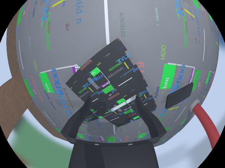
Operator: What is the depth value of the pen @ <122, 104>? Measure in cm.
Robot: roughly 17.4 centimetres
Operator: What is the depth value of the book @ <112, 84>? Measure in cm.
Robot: roughly 15.7 centimetres
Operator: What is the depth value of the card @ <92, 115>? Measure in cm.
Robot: roughly 22.9 centimetres
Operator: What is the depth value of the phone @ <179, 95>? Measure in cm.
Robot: roughly 18.3 centimetres
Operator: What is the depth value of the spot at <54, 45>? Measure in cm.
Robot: roughly 12.2 centimetres
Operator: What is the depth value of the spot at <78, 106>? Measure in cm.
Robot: roughly 21.1 centimetres
